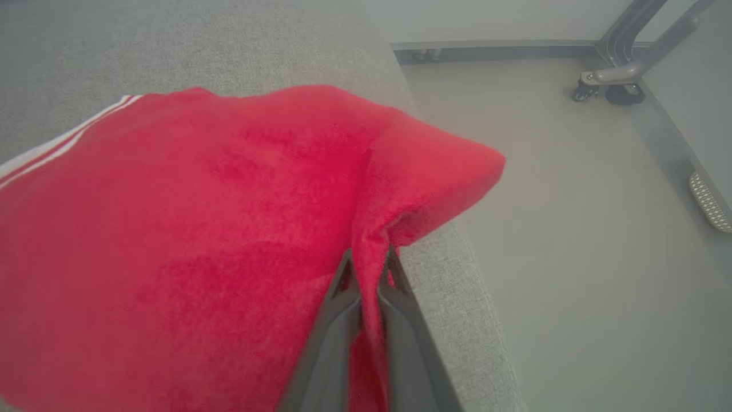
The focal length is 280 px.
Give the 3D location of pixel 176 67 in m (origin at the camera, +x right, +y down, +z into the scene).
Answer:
(-0.149, -0.128, 0.217)

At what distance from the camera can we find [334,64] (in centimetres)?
24.7

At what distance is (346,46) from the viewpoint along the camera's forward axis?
0.262m

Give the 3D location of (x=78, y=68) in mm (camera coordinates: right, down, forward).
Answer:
(-220, -123, 204)

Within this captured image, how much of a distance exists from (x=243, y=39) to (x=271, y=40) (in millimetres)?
24

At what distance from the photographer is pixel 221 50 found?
23.3 centimetres

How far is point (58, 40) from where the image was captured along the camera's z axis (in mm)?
217

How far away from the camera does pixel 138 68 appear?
0.211 m

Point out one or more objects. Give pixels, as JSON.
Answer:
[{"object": "red cloth", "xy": [201, 229]}]

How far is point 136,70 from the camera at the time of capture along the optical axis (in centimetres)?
21.1

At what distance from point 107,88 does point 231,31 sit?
0.369ft

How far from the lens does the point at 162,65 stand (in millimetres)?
216

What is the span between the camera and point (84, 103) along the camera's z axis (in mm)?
192

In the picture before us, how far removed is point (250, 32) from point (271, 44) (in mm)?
25

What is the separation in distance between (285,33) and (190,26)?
3.26 inches
